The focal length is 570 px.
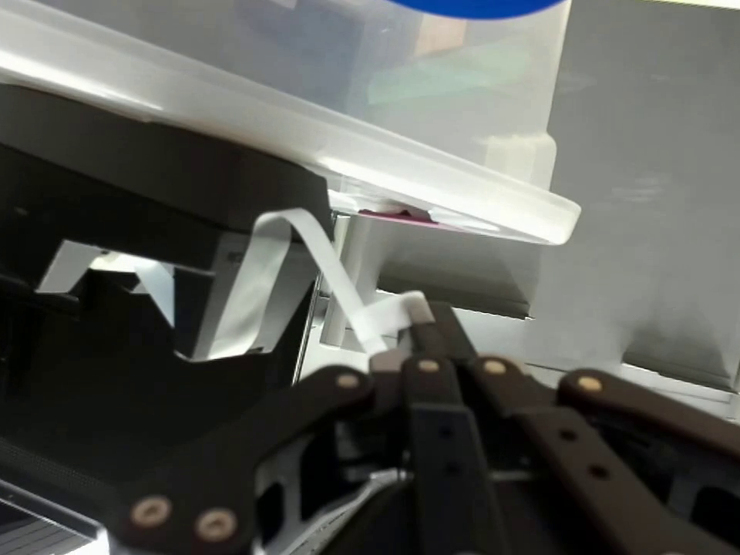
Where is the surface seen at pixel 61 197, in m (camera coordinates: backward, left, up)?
(-0.182, 0.103, 0.027)

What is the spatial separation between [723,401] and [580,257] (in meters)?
0.59

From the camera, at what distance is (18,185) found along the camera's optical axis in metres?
0.19

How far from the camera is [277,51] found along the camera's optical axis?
0.20 metres

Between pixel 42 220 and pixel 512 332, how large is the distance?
116.4 centimetres

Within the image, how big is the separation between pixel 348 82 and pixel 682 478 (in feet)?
0.56

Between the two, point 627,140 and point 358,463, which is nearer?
point 358,463

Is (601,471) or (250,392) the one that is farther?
(250,392)

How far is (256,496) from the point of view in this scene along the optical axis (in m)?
0.09

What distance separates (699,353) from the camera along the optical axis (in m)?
1.47

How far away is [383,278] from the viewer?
1137mm

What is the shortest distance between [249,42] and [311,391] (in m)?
0.14

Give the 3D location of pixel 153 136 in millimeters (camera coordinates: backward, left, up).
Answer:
(-177, 70, 45)

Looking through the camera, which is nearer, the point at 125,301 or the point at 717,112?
the point at 125,301

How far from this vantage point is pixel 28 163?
0.18 metres

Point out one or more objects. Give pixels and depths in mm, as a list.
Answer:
- black tape dispenser [142,170]: 175 mm

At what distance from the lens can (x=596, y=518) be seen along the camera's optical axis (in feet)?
0.26

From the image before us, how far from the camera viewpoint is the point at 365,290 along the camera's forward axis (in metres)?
1.13
